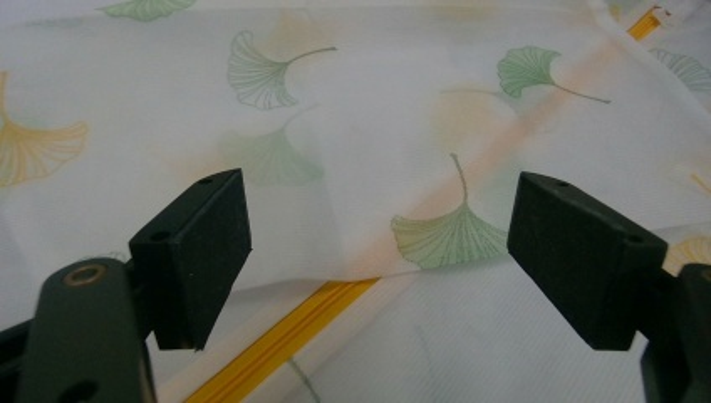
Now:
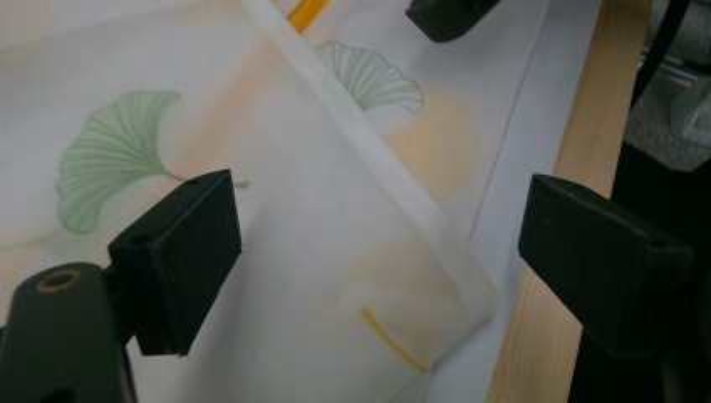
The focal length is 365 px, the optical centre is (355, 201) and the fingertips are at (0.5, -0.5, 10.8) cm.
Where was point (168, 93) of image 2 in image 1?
[552, 52]
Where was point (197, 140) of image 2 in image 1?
[573, 76]
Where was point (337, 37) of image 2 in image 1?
[662, 48]
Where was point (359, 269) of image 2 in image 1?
[684, 160]
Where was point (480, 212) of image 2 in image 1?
out of view
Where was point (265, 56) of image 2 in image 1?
[612, 47]
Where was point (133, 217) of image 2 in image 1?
[540, 99]
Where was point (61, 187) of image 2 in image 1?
[500, 75]
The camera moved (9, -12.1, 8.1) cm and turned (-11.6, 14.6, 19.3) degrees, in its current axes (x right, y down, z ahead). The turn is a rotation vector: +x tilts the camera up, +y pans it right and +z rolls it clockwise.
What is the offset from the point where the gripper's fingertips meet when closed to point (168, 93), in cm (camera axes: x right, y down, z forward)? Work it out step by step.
In image 1: (552, 52)
Lens distortion: small
With the camera's turn undone = (552, 52) rotated by (11.6, -14.6, -19.3) degrees = (389, -71)
Shift in x = 389 - 168 = 221 px
Pixels from centre = 389 - 355 = 34 px
Depth = (focal length · move right - pixels from centre · move ahead) / shift = (365 · 9 - 34 · 8.1) / 221 = (3285 - 275.4) / 221 = 3009.6 / 221 = 13.6 cm
Right of the camera = (x - centre x) · depth / focal length = (168 - 355) · 13.6 / 365 = -7.0 cm
Down from the camera = (y - centre y) · depth / focal length = (93 - 201) · 13.6 / 365 = -4.0 cm
Offset = (right, down, depth) - fingertips = (-7.0, -4.0, 13.6) - (0.5, -0.5, 10.8) = (-7.5, -3.5, 2.8) cm
Would the fingertips close on that exact spot? no
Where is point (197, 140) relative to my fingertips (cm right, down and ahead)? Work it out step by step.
In image 1: (573, 76)
Lens distortion: small
With the camera's turn undone = (573, 76) rotated by (11.6, -14.6, -19.3) degrees = (415, -48)
Shift in x = 415 - 197 = 218 px
Pixels from centre = 415 - 355 = 60 px
Depth = (focal length · move right - pixels from centre · move ahead) / shift = (365 · 9 - 60 · 8.1) / 218 = (3285 - 486) / 218 = 2799 / 218 = 12.8 cm
Right of the camera = (x - centre x) · depth / focal length = (197 - 355) · 12.8 / 365 = -5.5 cm
Down from the camera = (y - centre y) · depth / focal length = (140 - 201) · 12.8 / 365 = -2.1 cm
Offset = (right, down, depth) - fingertips = (-5.5, -2.1, 12.8) - (0.5, -0.5, 10.8) = (-6.0, -1.6, 2.0) cm
Would the fingertips close on that exact spot? no
